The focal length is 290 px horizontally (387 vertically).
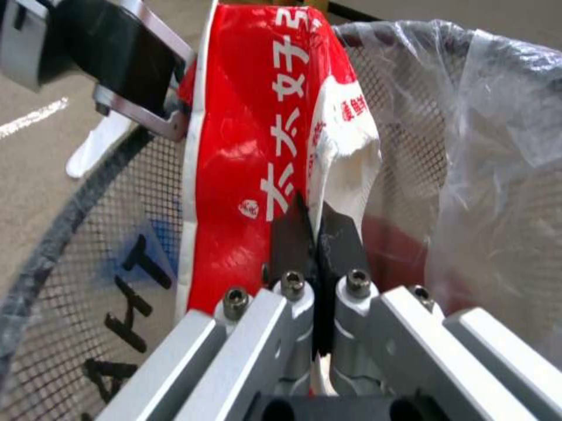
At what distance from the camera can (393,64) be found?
171mm

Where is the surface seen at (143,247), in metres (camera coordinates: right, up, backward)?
(-0.081, -0.016, -0.165)

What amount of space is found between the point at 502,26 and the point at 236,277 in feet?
6.618

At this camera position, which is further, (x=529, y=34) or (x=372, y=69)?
(x=529, y=34)

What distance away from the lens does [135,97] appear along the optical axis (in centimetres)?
13.5

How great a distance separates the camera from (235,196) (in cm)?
14.4

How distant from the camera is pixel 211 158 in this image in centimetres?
14.1

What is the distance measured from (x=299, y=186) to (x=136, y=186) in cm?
9.6

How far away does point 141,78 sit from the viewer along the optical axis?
13.5 cm

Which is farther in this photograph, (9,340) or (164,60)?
(164,60)

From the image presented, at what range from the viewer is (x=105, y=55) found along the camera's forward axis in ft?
0.411

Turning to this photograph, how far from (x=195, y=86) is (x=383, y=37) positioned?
4.37 inches

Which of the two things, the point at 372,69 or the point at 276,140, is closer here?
the point at 276,140

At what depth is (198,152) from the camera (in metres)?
0.140

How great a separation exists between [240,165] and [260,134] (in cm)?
1.5

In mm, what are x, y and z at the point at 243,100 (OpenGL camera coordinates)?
(-19, 42, -144)

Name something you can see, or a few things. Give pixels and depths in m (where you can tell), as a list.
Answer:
- wrapper (245, 146): 0.144 m
- mesh wall (410, 146)

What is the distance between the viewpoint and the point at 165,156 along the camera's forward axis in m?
0.173
